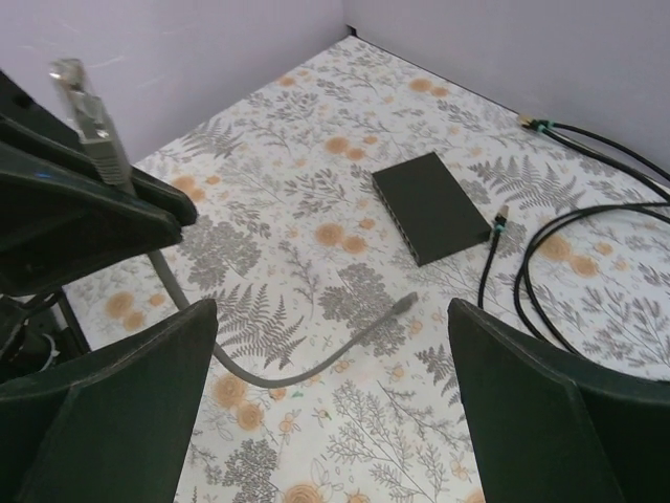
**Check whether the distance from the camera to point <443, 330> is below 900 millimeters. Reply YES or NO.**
YES

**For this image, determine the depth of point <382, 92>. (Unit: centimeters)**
~73.7 centimeters

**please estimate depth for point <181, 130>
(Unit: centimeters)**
~79.9 centimeters

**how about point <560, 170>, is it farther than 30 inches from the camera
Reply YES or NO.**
NO

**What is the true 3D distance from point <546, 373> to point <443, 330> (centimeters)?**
~40.3 centimeters

